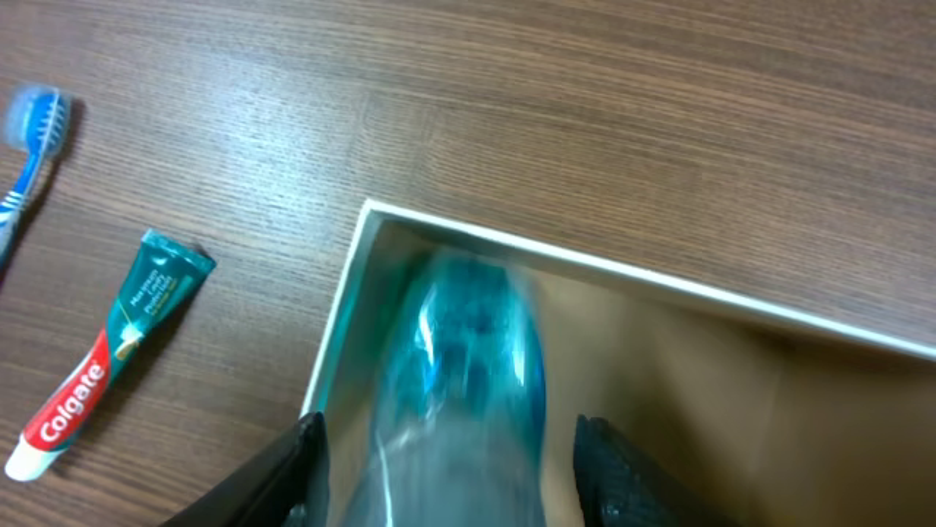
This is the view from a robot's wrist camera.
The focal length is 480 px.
**the blue toothbrush relative to the jaws, all three axes please
(in cm)**
To touch the blue toothbrush, the robot must shift its gripper 22.7 centimetres to the left, 4.3 centimetres up and 18.9 centimetres forward.

